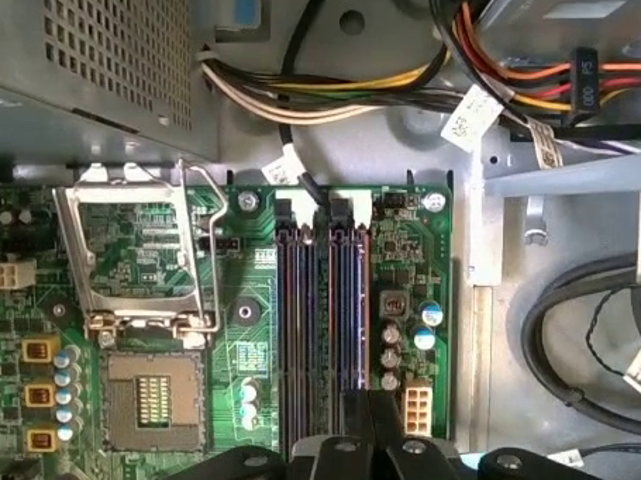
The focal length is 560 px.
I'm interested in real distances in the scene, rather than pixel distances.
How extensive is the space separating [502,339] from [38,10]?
204mm

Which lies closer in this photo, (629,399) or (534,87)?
(534,87)

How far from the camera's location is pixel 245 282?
0.220 meters

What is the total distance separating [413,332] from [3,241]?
16.3 centimetres

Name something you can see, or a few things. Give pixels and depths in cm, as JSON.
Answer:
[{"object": "open socket", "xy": [151, 396], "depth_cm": 22.3}]

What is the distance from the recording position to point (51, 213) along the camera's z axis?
219 millimetres

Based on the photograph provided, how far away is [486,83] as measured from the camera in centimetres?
17.2

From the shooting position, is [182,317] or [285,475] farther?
[182,317]

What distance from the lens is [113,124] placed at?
12.2cm

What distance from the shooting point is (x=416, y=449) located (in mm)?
121

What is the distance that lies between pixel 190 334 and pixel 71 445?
7.0 centimetres

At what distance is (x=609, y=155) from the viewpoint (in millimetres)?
208

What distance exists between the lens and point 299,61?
0.223m

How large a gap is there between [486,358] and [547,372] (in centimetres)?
2.5

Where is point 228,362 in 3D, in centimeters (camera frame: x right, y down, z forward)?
(-3.7, 4.9, 22.2)

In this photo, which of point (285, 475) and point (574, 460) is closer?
point (285, 475)

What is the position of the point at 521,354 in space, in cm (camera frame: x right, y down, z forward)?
(8.6, 4.8, 23.3)

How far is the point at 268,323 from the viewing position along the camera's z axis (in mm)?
221
